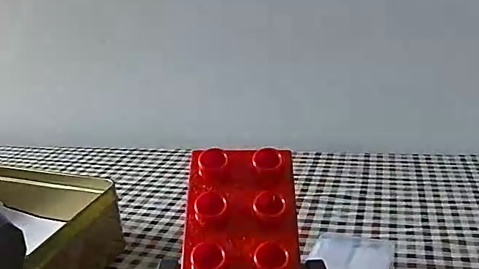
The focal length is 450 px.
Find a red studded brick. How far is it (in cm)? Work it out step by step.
Position in the image: (240, 253)
Endpoints: (181, 258), (300, 258)
Size in pixels = 300 - 181 = 119 px
Real size ≈ 3.0 cm
Depth = focal length · real size / size in pixels = 450 · 3.0 / 119 = 11.3 cm
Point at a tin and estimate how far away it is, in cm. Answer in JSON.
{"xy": [57, 239], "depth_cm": 25.3}
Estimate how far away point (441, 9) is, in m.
0.43
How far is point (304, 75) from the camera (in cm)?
49.0
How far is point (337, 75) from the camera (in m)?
0.48
